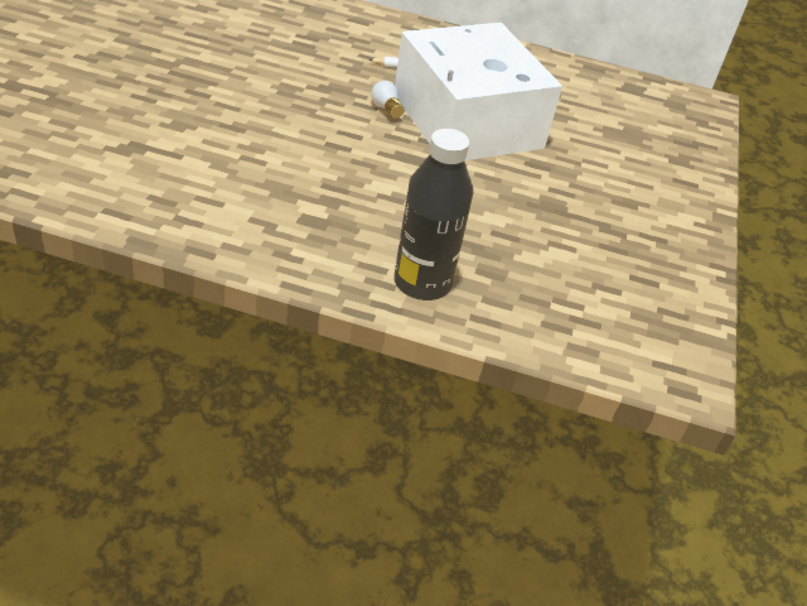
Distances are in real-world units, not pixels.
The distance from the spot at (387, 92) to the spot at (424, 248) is 0.30m.
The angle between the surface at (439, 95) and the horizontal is 90°.
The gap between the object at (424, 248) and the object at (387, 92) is 0.22m.
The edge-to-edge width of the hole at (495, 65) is 0.03m.
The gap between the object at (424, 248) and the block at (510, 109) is 0.16m.
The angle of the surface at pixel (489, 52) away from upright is 90°.
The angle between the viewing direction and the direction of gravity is 46°.
